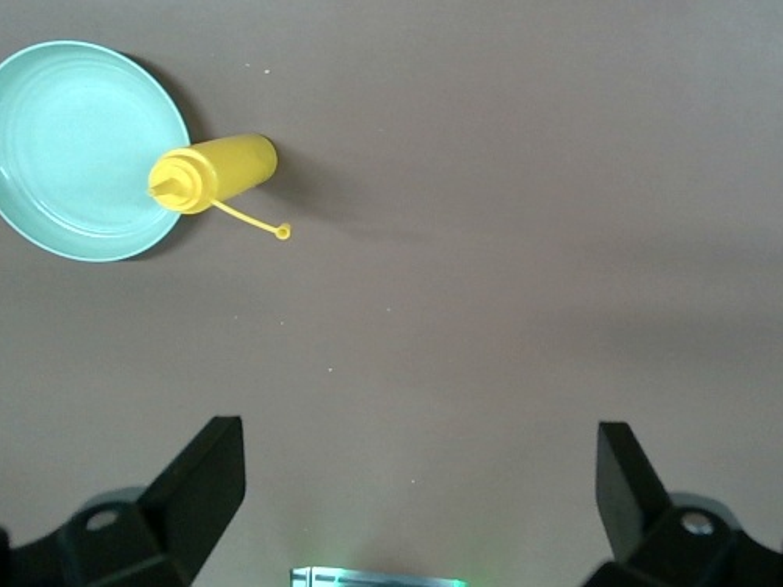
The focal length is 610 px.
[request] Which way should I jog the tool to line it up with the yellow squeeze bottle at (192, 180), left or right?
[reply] left
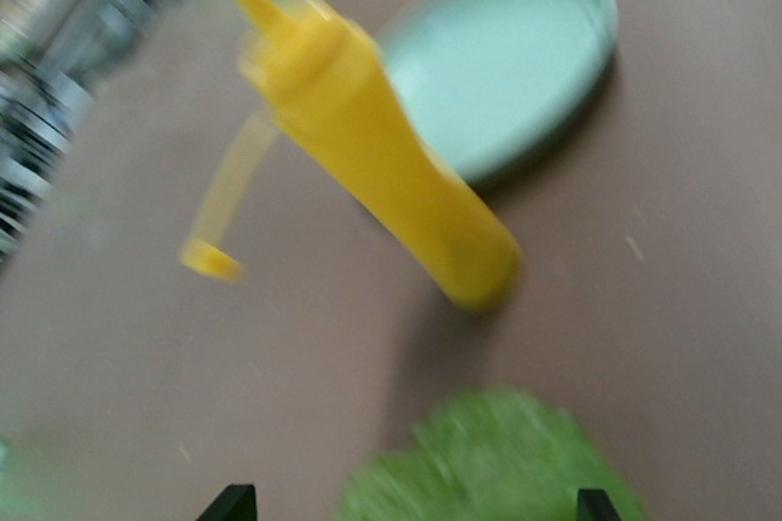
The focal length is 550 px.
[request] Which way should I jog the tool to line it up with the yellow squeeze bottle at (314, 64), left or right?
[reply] left
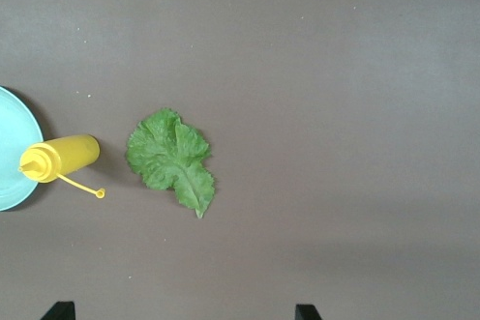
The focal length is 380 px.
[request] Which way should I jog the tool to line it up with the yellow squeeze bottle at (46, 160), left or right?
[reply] left
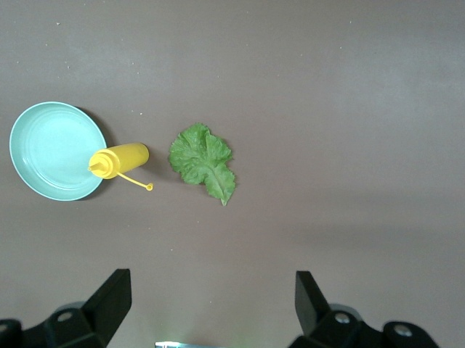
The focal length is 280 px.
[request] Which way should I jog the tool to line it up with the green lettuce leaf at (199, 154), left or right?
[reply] left
